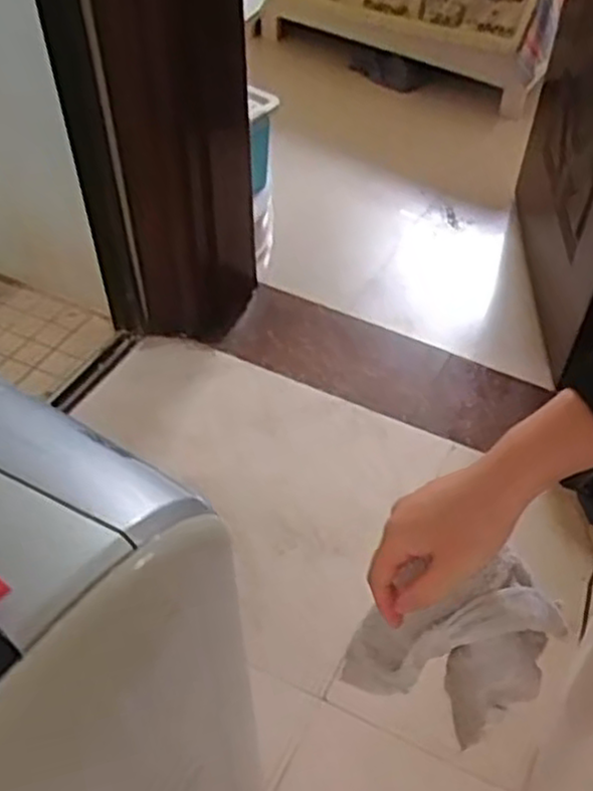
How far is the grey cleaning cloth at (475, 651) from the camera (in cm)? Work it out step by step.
Opposite edges: (344, 684), (511, 552)
Real size ≈ 14.5 cm
Size in the image = √((511 − 344)² + (684 − 552)²) = 213 px
Focal length ≈ 750 px
Distance = focal length × real size / size in the image = 750 × 14.5 / 213 = 51.1 cm
